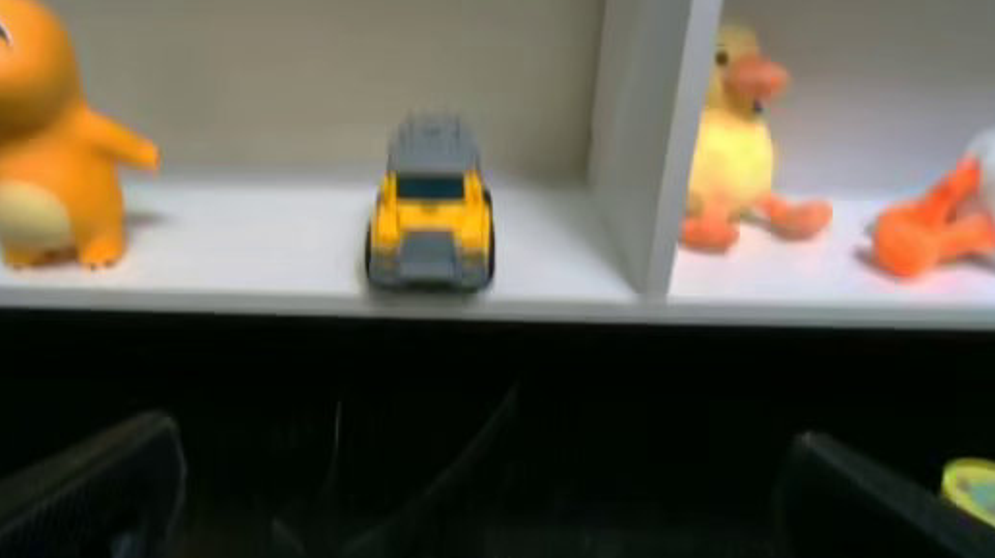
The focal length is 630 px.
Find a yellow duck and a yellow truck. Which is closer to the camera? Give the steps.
Yellow duck: at (735, 151), depth ≈ 35.6 cm
Yellow truck: at (433, 228), depth ≈ 28.8 cm
Comparison: 28.8 < 35.6
Closer: yellow truck
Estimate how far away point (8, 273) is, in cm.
33.2
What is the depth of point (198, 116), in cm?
46.8
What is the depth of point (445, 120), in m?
0.325
